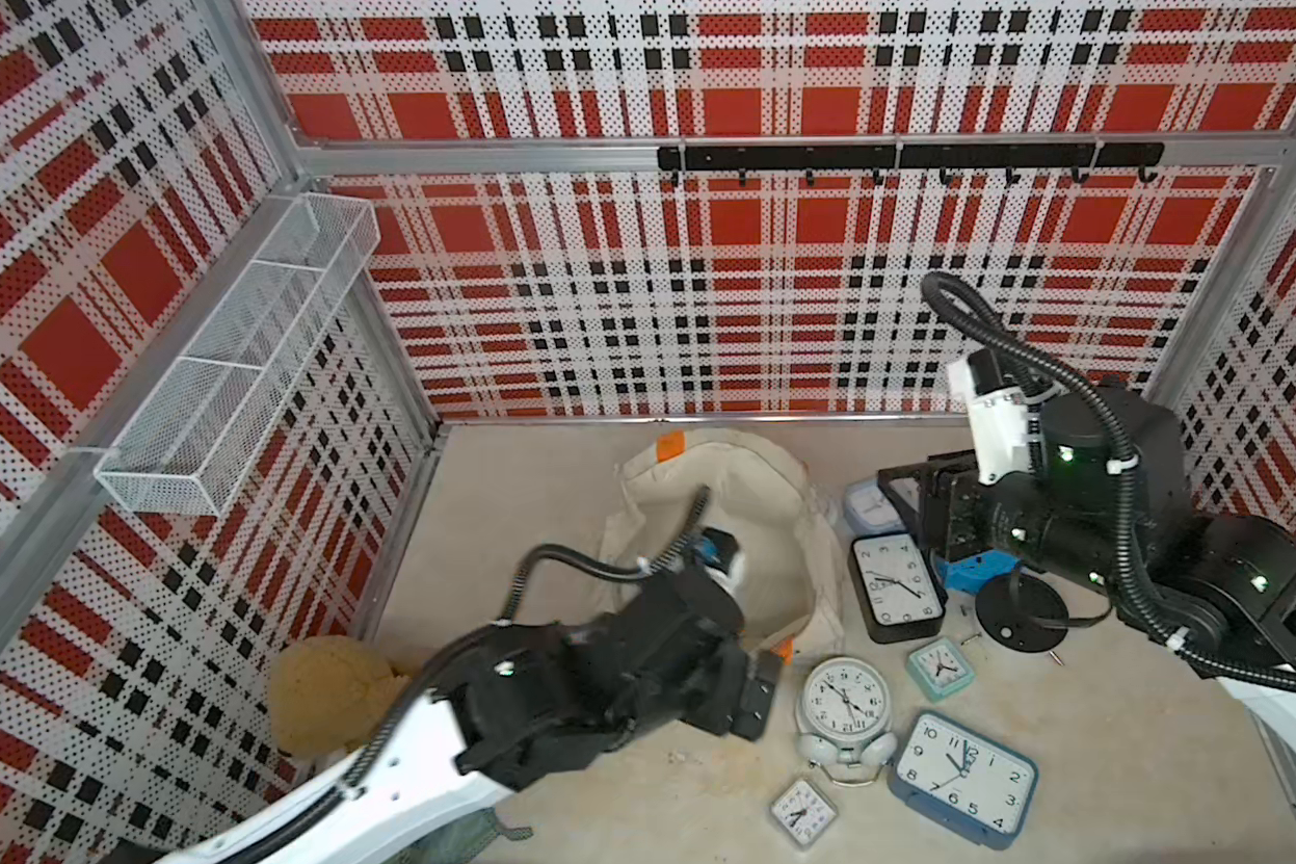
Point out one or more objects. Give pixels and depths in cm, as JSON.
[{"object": "mint green small clock", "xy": [941, 669], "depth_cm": 93.2}, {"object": "white wire mesh shelf", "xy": [190, 447], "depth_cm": 69.4}]
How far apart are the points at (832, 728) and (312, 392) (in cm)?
77.3
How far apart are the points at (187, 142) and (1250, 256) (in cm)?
123.7
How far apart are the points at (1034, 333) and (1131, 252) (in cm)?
17.3
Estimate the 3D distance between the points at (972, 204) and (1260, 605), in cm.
74.5
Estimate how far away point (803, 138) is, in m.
0.91
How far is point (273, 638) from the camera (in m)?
0.89
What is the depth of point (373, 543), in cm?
112.3
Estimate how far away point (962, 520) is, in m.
0.53
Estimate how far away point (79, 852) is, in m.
0.64
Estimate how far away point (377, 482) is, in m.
1.14
